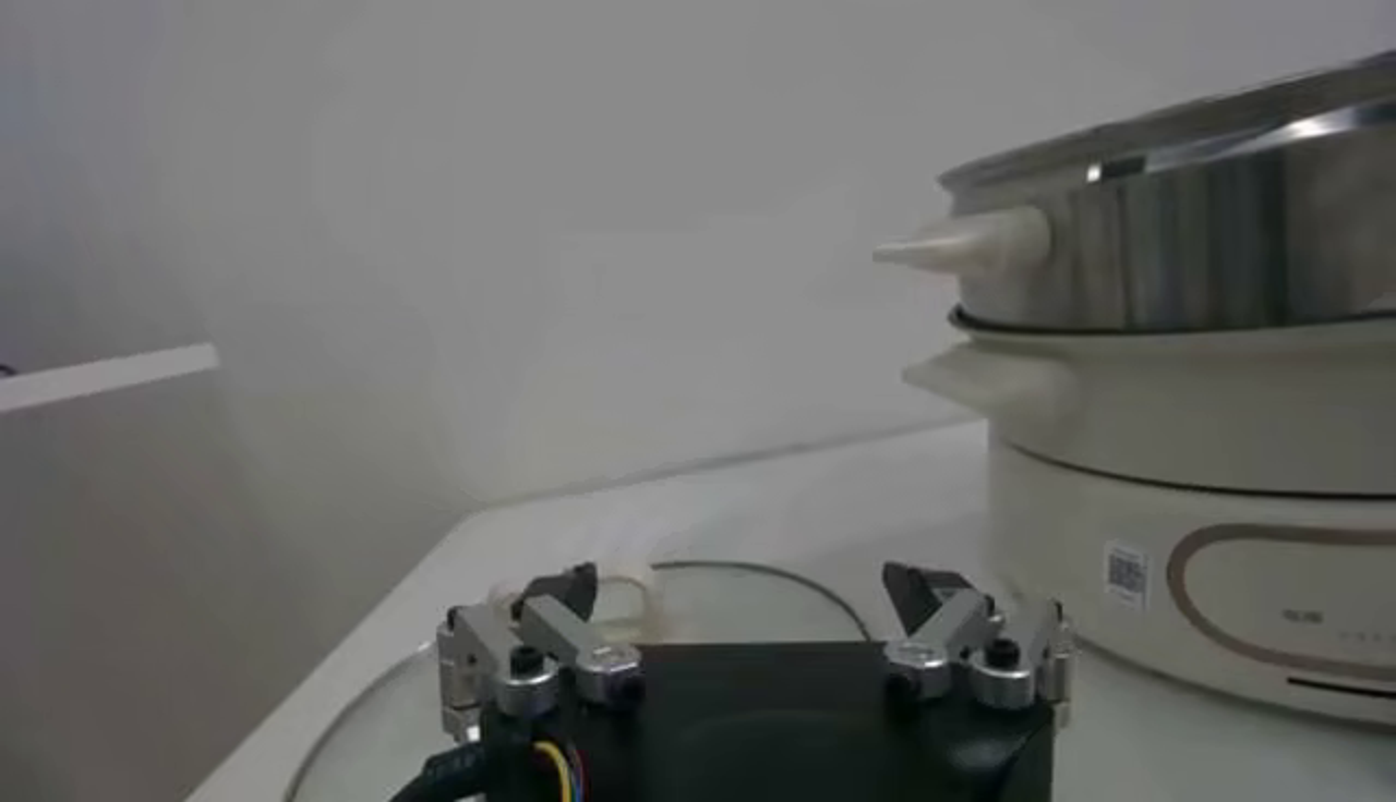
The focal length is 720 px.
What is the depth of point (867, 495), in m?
0.57
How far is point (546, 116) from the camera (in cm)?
66.3
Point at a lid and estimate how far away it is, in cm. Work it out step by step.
Location: (1194, 129)
Edges: (1166, 110), (1179, 162)
Span in pixels = √((1179 − 1166)² + (162 − 110)²) = 54 px
Real span ≈ 1.7 cm
Depth = focal length × real span ÷ span in pixels = 720 × 1.7 ÷ 54 = 22.7 cm
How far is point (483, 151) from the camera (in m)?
0.67
